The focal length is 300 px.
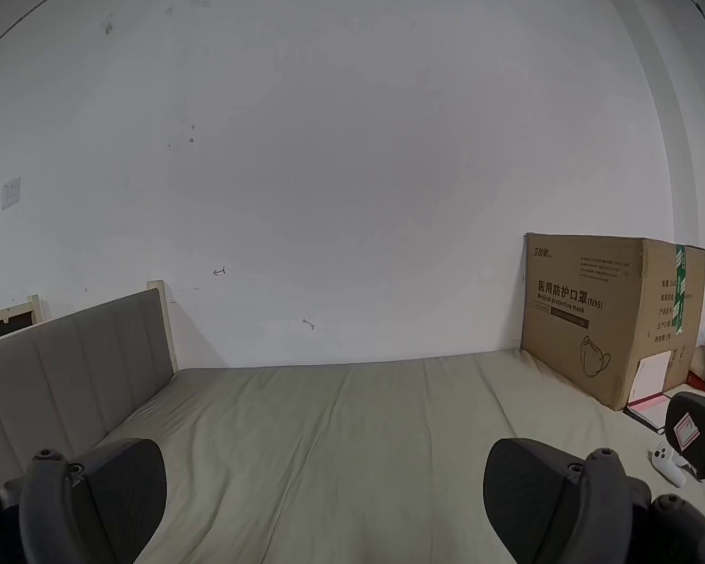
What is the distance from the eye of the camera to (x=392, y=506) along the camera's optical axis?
0.44 m

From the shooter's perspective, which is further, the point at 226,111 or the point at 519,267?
the point at 519,267

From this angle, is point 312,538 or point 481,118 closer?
point 312,538

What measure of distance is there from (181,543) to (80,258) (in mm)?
1315

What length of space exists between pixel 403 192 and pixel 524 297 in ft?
2.28

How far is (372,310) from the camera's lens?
115.0cm

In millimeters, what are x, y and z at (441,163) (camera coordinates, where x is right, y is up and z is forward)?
(350, 461, 1098)

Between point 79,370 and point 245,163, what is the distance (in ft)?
2.93

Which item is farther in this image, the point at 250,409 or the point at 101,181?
the point at 101,181

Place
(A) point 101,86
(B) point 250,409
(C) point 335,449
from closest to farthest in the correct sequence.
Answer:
(C) point 335,449 < (B) point 250,409 < (A) point 101,86

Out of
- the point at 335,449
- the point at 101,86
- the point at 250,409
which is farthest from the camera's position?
the point at 101,86

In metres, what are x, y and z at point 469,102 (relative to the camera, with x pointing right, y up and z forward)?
(0.494, 0.747, 1.066)

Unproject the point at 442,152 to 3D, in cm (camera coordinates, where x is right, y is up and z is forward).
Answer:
(35.7, 50.9, 109.2)

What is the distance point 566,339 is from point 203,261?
1.39 meters

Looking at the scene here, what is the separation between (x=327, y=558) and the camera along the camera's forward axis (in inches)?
12.92

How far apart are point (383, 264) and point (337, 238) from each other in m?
0.20

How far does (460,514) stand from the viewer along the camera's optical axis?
406 mm

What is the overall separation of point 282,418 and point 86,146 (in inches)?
58.19

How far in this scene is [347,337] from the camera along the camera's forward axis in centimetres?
115.5

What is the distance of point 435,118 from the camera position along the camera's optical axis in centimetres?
107.0

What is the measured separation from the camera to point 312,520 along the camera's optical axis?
0.41 m

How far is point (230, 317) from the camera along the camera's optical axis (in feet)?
3.64

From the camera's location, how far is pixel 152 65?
93.2 cm
